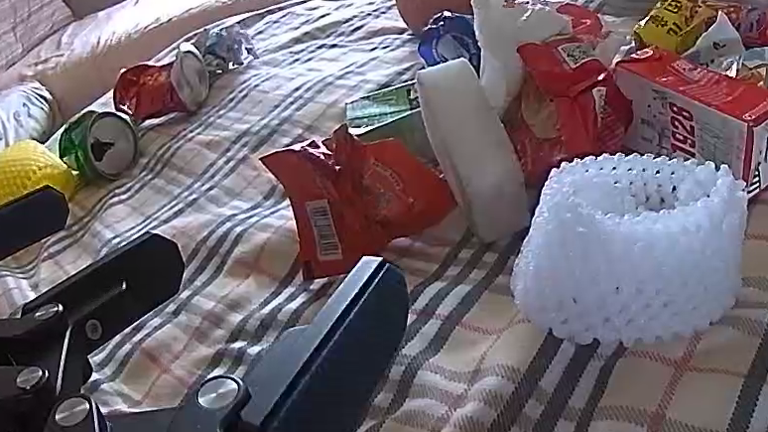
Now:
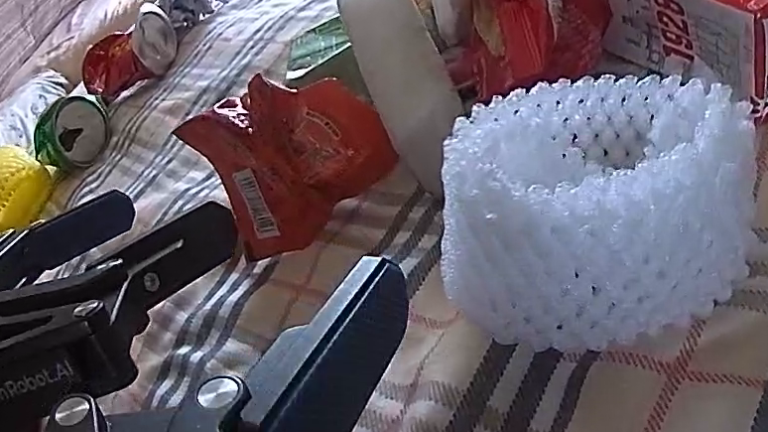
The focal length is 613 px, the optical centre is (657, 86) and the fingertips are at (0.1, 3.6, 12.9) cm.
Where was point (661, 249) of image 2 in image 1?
[686, 266]
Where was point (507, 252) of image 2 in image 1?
[584, 258]
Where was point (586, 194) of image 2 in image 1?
[643, 222]
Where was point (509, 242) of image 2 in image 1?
[588, 250]
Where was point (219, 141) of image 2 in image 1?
[304, 174]
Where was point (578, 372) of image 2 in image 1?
[607, 366]
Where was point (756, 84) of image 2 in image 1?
[743, 176]
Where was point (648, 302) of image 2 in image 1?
[671, 307]
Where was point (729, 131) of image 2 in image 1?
[732, 196]
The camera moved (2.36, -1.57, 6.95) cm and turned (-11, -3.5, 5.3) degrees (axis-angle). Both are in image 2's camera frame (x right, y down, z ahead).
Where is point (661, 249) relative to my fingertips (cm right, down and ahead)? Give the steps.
Match in image 1: (686, 266)
Lens distortion: small
With the camera's turn undone = (686, 266) rotated by (11, 3.5, -5.3) degrees = (733, 139)
Disparity in y = 139 − 249 = -110 px
Pixels from centre = 139 − 86 = 53 px
Depth = (focal length × move down − pixels from centre × move ahead) ÷ disparity = (613 × (-1.57) − 53 × 6.95) ÷ (-110) = (-962.41 − 368.35) ÷ (-110) = -1330.76 ÷ (-110) = 12.1 cm
Right of the camera = (x − centre x) × depth ÷ focal length = (661 − 657) × 12.1 ÷ 613 = 0.1 cm
Down from the camera = (y − centre y) × depth ÷ focal length = (249 − 86) × 12.1 ÷ 613 = 3.2 cm
Offset = (right, down, depth) − fingertips = (0.1, 3.2, 12.1) − (0.1, 3.6, 12.9) = (0.0, -0.4, -0.8) cm
Would closing now pinch that exact spot? yes
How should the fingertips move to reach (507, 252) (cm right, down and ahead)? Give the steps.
Match in image 1: (584, 258)
Lens distortion: small
With the camera's turn undone = (584, 258) rotated by (11, 3.5, -5.3) degrees = (634, 140)
Disparity in x = 634 − 507 = 127 px
Pixels from centre = 634 − 657 = -23 px
Depth = (focal length × move right − pixels from centre × move ahead) ÷ disparity = (613 × 2.36 − (-23) × 6.95) ÷ 127 = (1446.68 − (-159.85)) ÷ 127 = 1606.53 ÷ 127 = 12.6 cm
Right of the camera ≈ -3.3 cm
Down from the camera ≈ 3.6 cm
Offset = (right, down, depth) − fingertips = (-3.3, 3.6, 12.6) − (0.1, 3.6, 12.9) = (-3.4, 0.0, -0.3) cm
Would closing now pinch that exact spot? maybe
